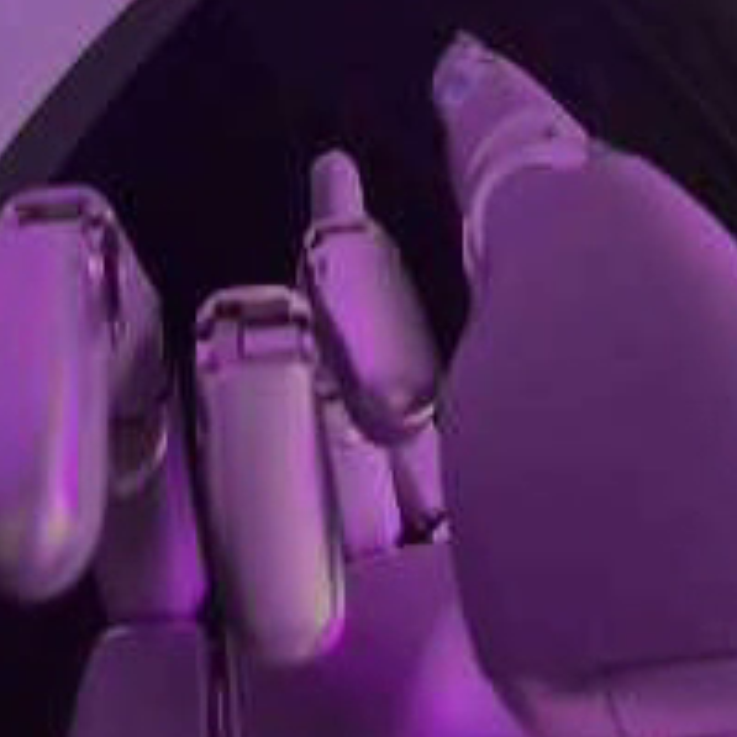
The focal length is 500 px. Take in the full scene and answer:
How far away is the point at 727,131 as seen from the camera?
0.84 meters

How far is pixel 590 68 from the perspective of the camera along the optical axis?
756mm

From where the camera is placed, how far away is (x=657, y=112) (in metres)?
0.79

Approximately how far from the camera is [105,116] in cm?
27.9

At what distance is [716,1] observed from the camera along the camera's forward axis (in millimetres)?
900

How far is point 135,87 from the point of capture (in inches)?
11.38

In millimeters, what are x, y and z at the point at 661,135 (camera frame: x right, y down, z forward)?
(551, -346, 788)

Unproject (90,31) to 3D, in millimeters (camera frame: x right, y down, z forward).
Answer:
(-149, -127, 214)

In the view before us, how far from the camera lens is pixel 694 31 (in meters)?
0.85

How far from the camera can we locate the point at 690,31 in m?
0.85

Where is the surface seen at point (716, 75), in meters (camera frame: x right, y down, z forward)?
(0.785, -0.518, 0.858)

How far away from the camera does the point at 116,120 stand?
0.945ft
